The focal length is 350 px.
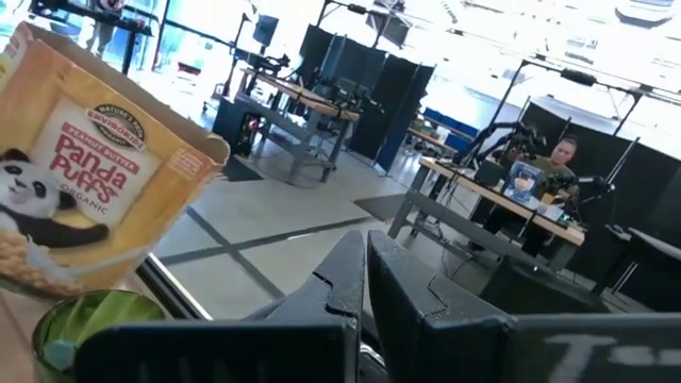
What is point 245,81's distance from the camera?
4.31 m

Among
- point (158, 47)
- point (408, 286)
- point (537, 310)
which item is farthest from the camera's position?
point (158, 47)

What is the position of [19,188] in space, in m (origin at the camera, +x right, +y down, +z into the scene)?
(-0.303, -0.002, 0.325)

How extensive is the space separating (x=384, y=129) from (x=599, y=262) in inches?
126.56

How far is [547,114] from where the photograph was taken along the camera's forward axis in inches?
124.28

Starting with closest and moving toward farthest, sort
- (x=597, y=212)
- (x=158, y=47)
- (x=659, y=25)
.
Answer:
(x=597, y=212), (x=659, y=25), (x=158, y=47)

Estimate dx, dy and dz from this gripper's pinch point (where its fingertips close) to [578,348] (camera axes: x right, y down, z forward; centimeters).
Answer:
(1.4, -0.2, -7.3)

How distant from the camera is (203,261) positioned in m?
1.93

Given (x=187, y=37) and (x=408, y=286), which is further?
(x=187, y=37)

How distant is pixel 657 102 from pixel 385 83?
120.78 inches

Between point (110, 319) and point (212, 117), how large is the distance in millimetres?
4077

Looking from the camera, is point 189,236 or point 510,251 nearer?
point 189,236

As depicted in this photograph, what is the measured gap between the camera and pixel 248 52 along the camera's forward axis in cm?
433.0

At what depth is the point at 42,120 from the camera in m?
0.30

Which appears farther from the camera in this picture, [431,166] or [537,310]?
[431,166]

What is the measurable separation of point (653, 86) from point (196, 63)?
204.51 inches

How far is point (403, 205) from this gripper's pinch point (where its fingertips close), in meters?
2.85

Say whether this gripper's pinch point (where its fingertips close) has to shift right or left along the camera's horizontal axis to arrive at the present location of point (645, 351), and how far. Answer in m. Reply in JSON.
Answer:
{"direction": "right", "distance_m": 0.022}

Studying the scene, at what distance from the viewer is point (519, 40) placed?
4350 mm

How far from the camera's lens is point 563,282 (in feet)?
7.32

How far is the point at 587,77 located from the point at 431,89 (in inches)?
98.10

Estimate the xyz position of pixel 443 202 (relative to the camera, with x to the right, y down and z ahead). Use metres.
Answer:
(0.942, 0.108, 3.156)

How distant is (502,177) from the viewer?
8.297 ft

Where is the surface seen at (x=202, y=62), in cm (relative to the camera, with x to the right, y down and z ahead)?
(-179.9, -169.1, 454.4)

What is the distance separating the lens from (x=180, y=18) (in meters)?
4.43

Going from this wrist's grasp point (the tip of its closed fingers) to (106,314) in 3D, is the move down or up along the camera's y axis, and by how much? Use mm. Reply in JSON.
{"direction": "down", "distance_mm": 89}

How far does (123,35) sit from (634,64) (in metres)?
5.79
